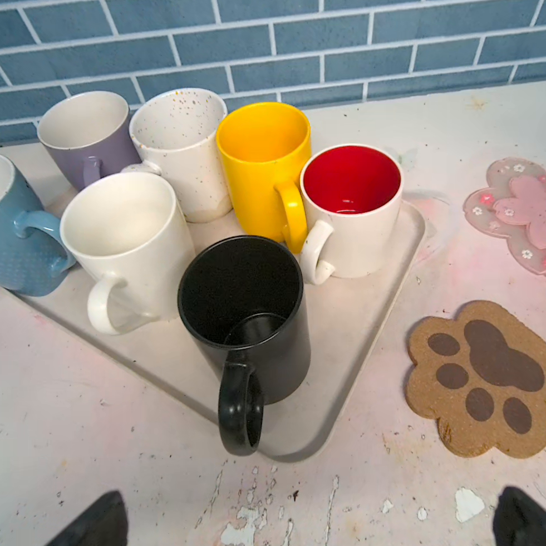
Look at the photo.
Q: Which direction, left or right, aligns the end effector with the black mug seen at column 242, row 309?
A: left
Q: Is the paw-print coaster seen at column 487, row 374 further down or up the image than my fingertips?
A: up
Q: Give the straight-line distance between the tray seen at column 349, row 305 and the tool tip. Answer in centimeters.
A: 24.7
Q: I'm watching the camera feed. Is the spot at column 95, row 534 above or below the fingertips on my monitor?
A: below
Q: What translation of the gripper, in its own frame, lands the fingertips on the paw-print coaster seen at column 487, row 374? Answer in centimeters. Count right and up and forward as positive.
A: [14.2, -11.1, 17.3]
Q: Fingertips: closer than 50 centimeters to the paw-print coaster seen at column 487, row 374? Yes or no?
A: yes
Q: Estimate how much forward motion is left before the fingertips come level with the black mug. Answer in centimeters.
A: 21.0
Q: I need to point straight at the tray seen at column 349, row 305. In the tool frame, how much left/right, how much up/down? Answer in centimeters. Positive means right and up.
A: [3.6, -8.4]
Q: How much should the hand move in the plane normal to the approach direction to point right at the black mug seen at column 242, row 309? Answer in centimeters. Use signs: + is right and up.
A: [-5.8, -7.7]
